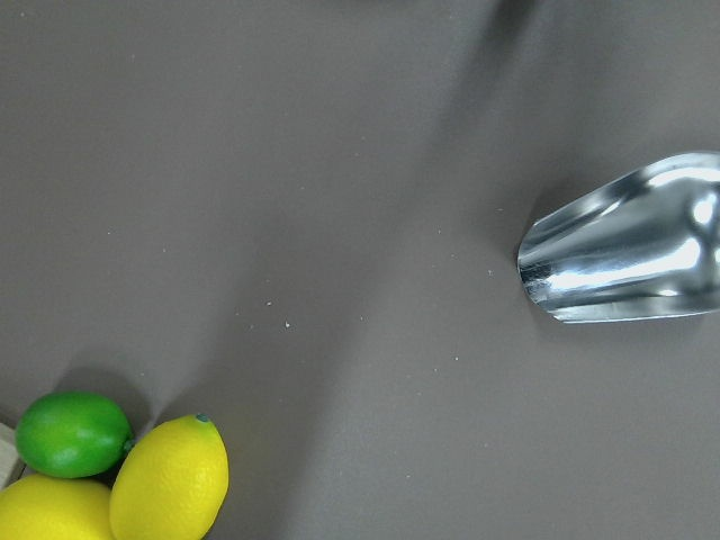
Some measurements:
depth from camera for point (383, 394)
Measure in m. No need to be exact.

0.35 m.

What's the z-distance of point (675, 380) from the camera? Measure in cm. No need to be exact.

35 cm.

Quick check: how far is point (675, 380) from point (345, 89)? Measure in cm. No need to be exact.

30 cm.

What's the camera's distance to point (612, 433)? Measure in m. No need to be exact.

0.35 m.

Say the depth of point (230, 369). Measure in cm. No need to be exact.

36 cm.

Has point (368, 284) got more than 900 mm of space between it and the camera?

Nope.

